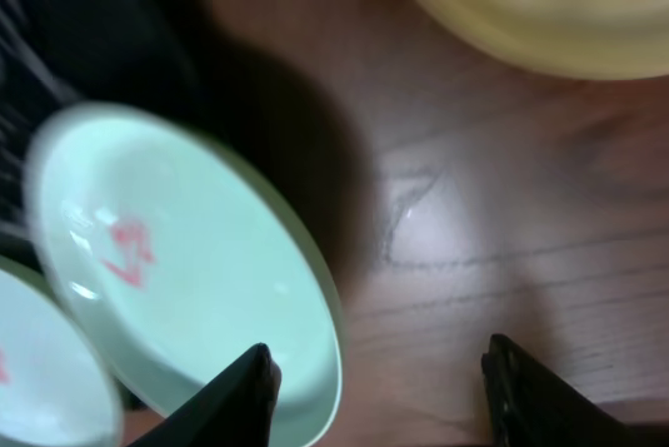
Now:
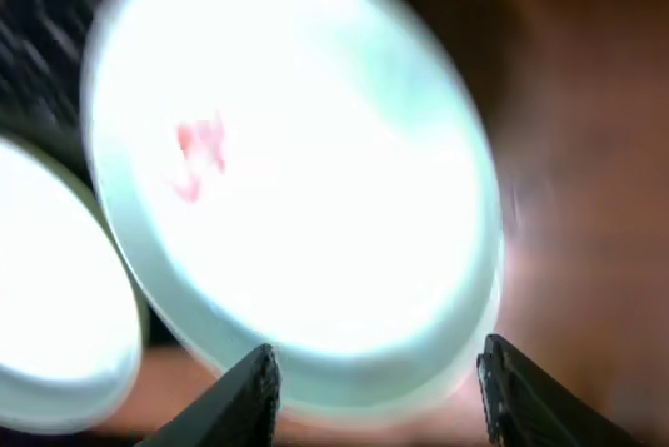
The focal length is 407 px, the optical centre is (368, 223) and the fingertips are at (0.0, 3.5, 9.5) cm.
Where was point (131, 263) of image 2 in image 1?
[97, 340]
